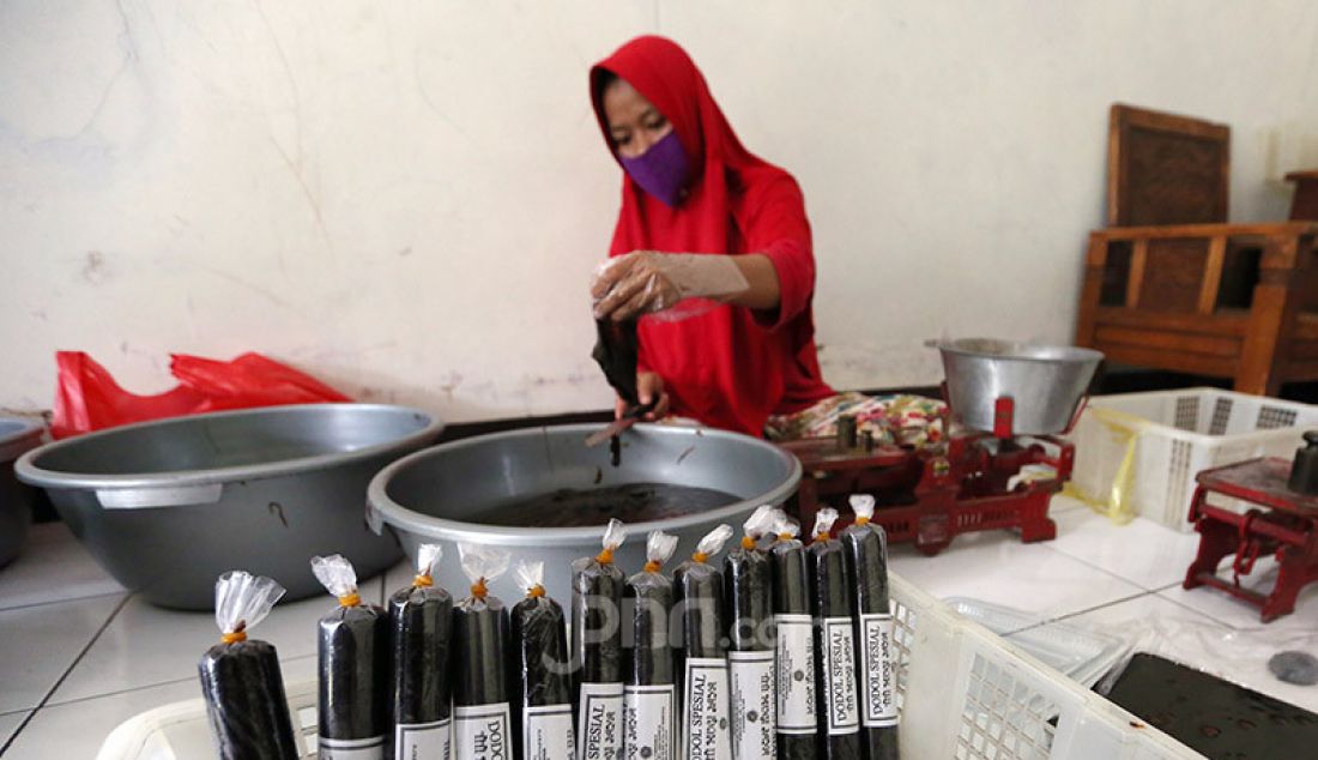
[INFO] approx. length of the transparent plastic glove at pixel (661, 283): 0.7 ft
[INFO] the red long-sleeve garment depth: 4.8 ft
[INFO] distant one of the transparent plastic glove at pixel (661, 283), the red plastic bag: the red plastic bag
